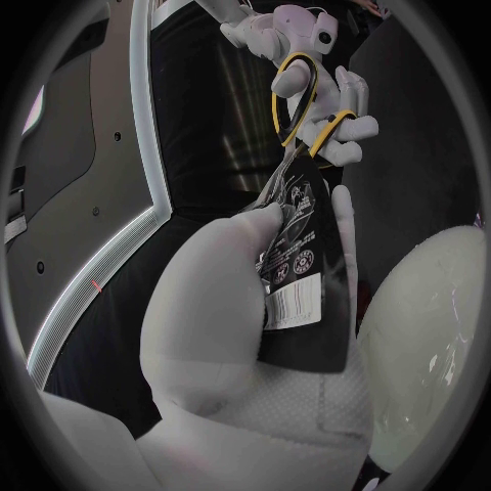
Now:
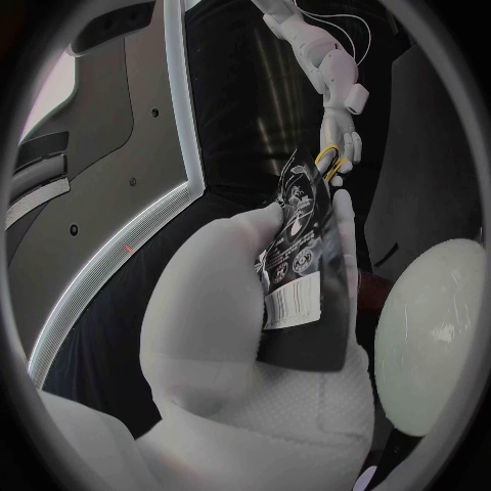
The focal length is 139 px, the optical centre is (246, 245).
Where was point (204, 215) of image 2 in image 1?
[172, 240]
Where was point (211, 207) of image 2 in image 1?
[178, 231]
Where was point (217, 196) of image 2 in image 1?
[184, 219]
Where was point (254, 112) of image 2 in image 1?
[217, 128]
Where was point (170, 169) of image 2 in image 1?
[134, 194]
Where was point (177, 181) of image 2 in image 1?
[142, 207]
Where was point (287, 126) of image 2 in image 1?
[253, 139]
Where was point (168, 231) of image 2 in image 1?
[136, 261]
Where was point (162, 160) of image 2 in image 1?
[125, 185]
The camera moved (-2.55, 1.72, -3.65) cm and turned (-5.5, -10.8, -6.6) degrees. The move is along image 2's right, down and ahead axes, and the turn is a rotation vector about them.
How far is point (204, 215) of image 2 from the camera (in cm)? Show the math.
Match in image 1: (172, 240)
Lens distortion: too large to triangulate
Depth by eye ≈ 129.5 cm
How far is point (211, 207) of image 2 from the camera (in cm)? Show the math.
Match in image 1: (178, 231)
Lens distortion: too large to triangulate
Depth by eye ≈ 137.4 cm
